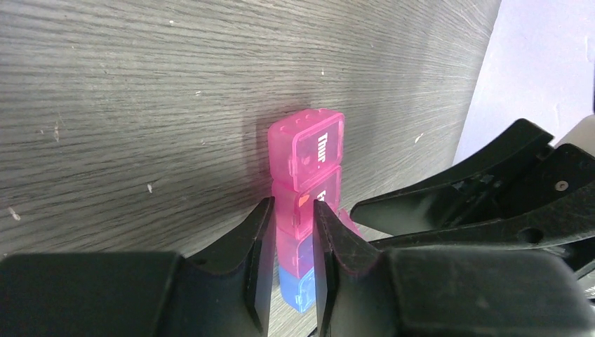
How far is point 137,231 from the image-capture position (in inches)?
4.07

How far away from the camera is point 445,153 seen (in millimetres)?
502

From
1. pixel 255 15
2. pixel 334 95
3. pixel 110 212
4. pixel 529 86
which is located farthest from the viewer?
pixel 529 86

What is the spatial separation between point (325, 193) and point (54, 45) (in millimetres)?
118

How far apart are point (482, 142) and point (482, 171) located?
471 mm

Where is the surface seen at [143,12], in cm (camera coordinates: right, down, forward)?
(-4.4, -4.4, 8.5)

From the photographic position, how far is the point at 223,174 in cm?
12.8

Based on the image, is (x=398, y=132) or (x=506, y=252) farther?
(x=398, y=132)

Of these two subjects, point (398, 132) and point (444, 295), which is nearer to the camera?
point (444, 295)

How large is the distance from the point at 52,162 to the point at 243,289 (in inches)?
2.36

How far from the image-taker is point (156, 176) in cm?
10.3

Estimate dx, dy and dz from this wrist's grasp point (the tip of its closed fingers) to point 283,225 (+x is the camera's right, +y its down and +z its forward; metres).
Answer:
(-0.003, 0.009, 0.000)

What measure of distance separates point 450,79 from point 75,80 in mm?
412

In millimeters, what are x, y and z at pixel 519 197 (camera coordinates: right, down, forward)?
(129, 17, 174)

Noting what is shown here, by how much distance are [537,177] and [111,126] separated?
207 millimetres

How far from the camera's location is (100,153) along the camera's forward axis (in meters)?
0.087

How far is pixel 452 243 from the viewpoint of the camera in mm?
147

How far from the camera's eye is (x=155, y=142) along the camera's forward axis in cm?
9.9

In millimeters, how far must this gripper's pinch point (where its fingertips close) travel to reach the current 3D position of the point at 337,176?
30

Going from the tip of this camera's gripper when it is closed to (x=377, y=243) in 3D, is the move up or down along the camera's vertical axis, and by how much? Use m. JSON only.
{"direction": "down", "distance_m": 0.021}

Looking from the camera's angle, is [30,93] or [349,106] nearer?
[30,93]

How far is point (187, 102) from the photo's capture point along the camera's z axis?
0.104m

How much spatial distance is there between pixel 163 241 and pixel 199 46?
2.81 inches

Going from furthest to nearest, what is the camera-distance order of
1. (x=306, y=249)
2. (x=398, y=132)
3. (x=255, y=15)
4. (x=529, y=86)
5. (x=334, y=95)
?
1. (x=529, y=86)
2. (x=398, y=132)
3. (x=334, y=95)
4. (x=306, y=249)
5. (x=255, y=15)

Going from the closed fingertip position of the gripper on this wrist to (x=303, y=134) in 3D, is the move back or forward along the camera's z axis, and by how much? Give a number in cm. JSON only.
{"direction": "back", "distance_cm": 2.3}

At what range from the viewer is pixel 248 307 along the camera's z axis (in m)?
0.078

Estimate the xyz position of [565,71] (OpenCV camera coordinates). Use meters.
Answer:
(0.437, -0.159, 0.488)
